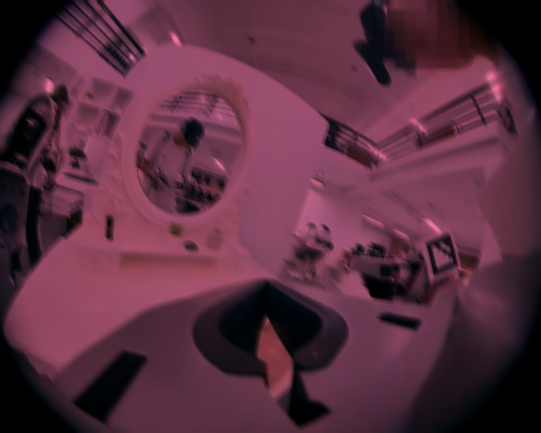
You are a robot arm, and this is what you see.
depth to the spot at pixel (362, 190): 288.9 centimeters
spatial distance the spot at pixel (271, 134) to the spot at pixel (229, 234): 77.4 centimeters
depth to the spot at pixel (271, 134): 85.4 centimeters
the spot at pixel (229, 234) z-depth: 65.6 centimeters
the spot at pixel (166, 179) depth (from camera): 43.0 centimeters
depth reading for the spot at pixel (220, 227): 59.5 centimeters
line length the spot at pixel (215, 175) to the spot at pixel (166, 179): 22.3 centimeters
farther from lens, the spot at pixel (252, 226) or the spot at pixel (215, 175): the spot at pixel (252, 226)
